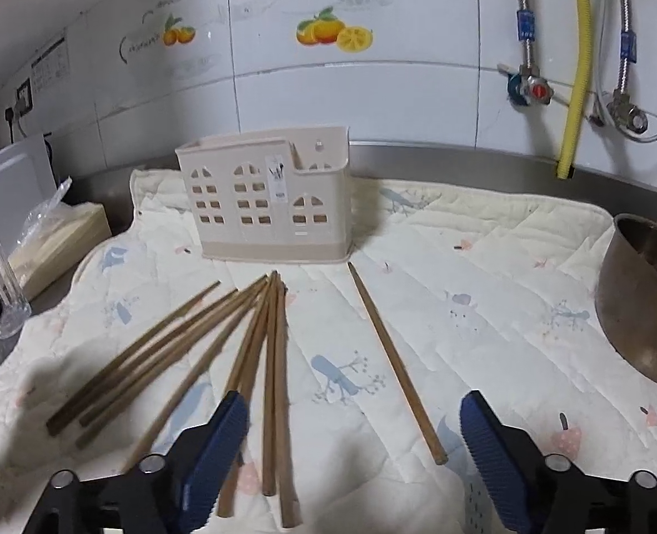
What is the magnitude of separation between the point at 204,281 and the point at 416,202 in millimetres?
274

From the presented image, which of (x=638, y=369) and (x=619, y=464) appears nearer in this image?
(x=619, y=464)

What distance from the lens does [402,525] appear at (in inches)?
5.48

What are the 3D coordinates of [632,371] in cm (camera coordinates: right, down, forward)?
(26.4, 8.2, 19.8)

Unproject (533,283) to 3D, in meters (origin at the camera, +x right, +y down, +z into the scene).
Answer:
(0.219, 0.013, 0.320)

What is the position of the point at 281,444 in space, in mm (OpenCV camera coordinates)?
(-30, 108, 189)

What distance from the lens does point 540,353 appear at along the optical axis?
0.237 m

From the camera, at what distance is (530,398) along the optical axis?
0.654ft

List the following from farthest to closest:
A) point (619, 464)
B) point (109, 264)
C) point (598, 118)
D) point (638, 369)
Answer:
point (109, 264) → point (598, 118) → point (638, 369) → point (619, 464)

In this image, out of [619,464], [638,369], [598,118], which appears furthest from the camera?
[598,118]

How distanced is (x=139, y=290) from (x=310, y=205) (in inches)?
8.96

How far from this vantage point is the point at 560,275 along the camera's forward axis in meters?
0.330

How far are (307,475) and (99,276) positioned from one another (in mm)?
404

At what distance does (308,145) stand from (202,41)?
0.865 feet

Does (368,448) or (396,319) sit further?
(396,319)

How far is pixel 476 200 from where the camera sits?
0.396 metres

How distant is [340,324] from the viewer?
29.0 cm

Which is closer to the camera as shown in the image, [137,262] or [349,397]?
[349,397]

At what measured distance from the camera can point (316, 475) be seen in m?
0.173

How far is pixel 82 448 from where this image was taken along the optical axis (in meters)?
0.184

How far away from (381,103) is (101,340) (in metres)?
0.428

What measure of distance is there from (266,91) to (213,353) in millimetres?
357

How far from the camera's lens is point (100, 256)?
43.4cm
